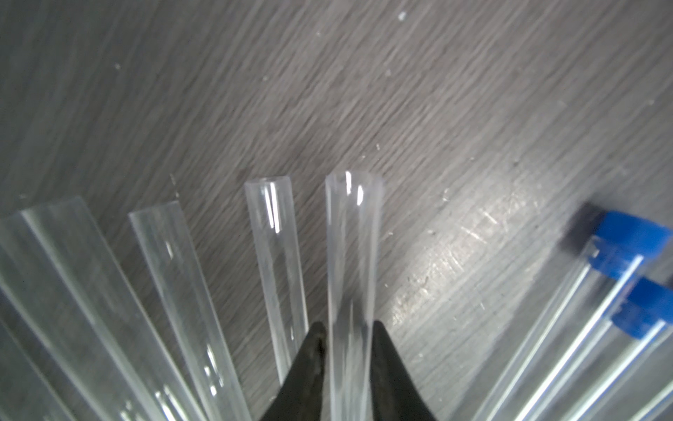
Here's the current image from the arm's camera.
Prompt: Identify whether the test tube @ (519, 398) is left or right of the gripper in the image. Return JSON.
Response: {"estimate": "right"}

